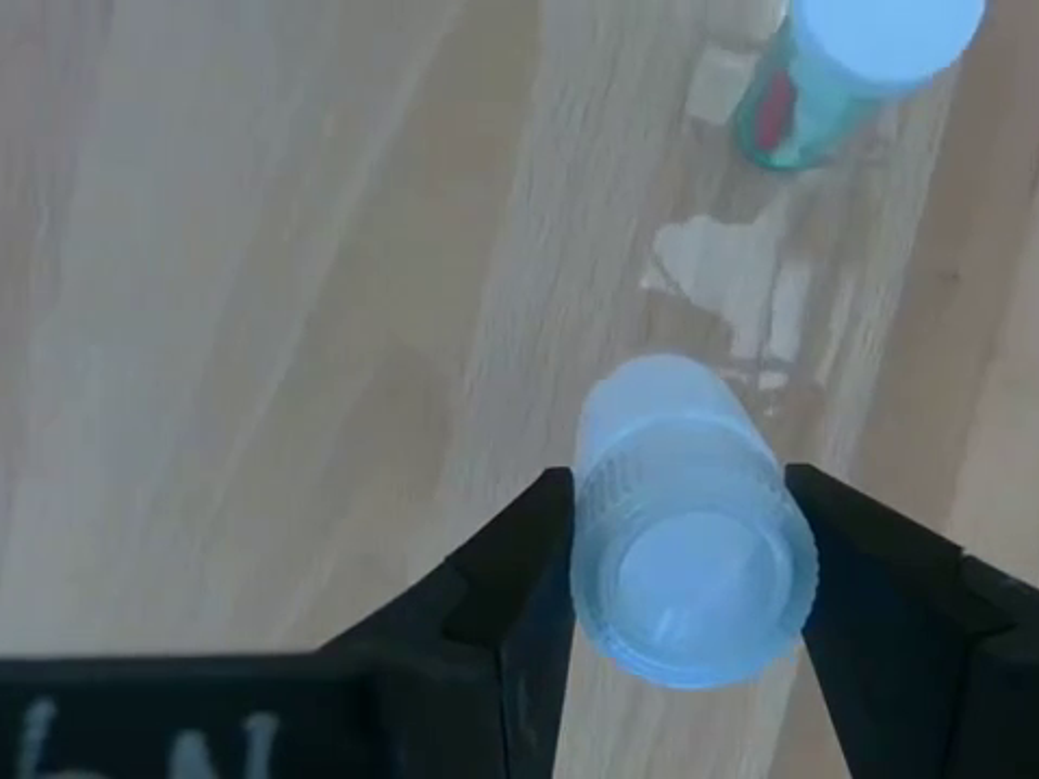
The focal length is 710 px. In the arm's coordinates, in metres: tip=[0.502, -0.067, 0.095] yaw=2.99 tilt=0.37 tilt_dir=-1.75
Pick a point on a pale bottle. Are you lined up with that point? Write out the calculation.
Pale bottle: at (688, 541)
Spot straight below the gripper: (684, 501)
Gap right in the picture ≈ -0.003 m
Gap up in the picture ≈ 0.000 m
Picture right, in the arm's axes = (cos(yaw), sin(yaw)) = (cos(2.99), sin(2.99)) = (-0.989, 0.151)
Picture up, in the arm's axes = (-sin(yaw), cos(yaw)) = (-0.151, -0.989)
Move = gap right × picture right + gap up × picture up = -0.003 × (-0.989, 0.151) + 0.000 × (-0.151, -0.989) = (0.003, 0.000) m
Goal = tip + move = (0.502, -0.067) + (0.003, 0.000) = (0.505, -0.067) m
Length of the move = √(0.003² + 0.000²) = 0.003 m
Lined up (within 0.02 m)? 0.003 < 0.02, so yes
